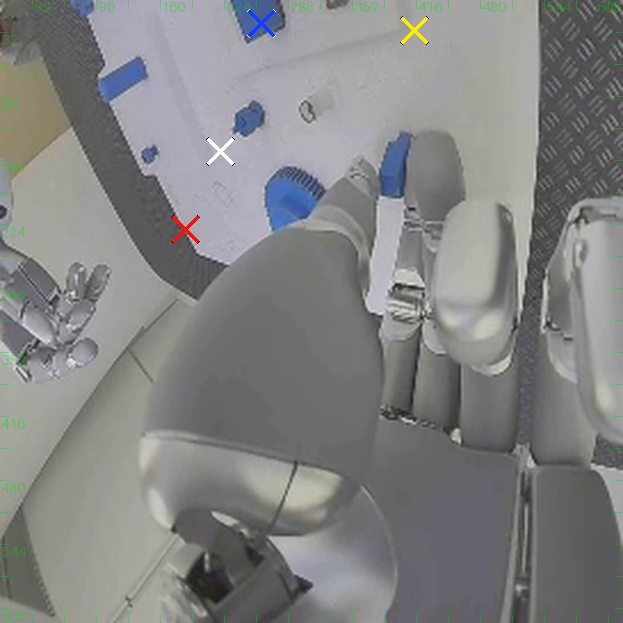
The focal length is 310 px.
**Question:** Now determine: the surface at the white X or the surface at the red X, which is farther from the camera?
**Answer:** The surface at the red X is deeper.

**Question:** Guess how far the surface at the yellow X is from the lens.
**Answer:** Approximately 93 millimeters.

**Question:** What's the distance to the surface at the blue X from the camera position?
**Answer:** 107 millimeters or so.

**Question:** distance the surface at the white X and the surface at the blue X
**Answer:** Approximately 125 millimeters.

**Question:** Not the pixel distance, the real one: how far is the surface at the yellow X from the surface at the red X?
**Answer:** About 338 millimeters apart.

